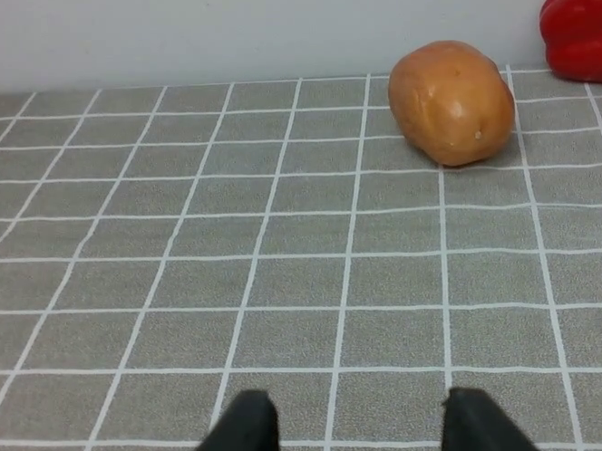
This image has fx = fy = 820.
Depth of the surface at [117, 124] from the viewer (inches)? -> 20.8in
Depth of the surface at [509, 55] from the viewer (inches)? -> 21.9in
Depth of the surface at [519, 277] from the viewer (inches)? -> 14.4in
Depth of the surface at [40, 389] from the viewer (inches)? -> 13.3in
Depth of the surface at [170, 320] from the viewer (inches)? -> 14.4in
